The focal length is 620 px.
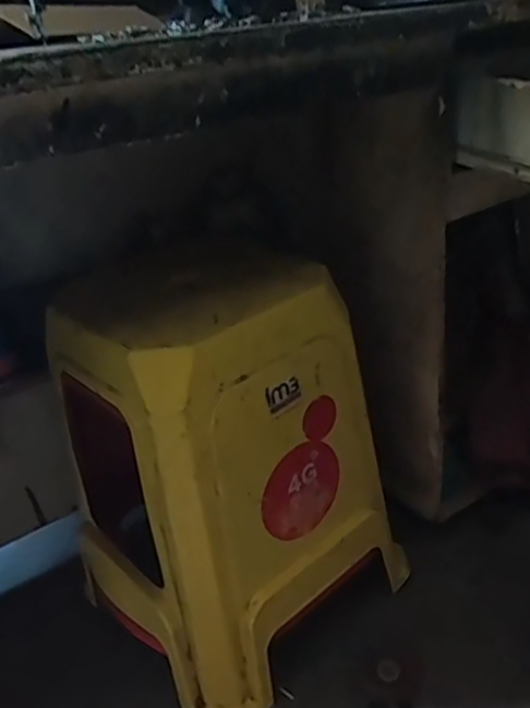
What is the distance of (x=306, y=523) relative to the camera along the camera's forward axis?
70.5cm

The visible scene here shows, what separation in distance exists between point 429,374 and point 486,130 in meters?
0.309

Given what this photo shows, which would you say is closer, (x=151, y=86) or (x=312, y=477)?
(x=151, y=86)

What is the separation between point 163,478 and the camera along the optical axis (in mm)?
604

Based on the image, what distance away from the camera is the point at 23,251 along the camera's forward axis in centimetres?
84.2

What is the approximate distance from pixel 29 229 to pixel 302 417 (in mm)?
454

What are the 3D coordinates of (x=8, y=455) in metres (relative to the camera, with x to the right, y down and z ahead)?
(-0.380, 0.154, 0.944)

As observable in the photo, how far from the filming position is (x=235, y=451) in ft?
2.015

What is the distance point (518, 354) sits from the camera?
103.6 centimetres

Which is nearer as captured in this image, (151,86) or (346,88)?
(151,86)

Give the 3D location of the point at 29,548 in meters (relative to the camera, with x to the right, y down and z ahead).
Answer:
(-0.373, 0.313, 1.003)

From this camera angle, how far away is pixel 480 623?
0.817 metres

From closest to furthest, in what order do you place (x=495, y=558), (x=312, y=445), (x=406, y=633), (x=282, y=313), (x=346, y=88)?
1. (x=346, y=88)
2. (x=282, y=313)
3. (x=312, y=445)
4. (x=406, y=633)
5. (x=495, y=558)

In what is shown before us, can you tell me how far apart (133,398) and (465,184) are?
41.0 cm

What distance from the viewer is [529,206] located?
844 mm

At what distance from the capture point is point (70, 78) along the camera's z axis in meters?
0.416

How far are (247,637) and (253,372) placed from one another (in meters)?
0.311

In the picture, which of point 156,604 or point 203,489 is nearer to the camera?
point 203,489

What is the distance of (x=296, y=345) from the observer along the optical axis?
64.2 cm

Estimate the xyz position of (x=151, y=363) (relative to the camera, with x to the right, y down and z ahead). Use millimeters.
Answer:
(-102, 10, 567)

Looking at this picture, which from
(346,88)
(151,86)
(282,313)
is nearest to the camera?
(151,86)

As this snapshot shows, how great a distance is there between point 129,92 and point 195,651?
57.9 cm

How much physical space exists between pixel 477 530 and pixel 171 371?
62.1 cm
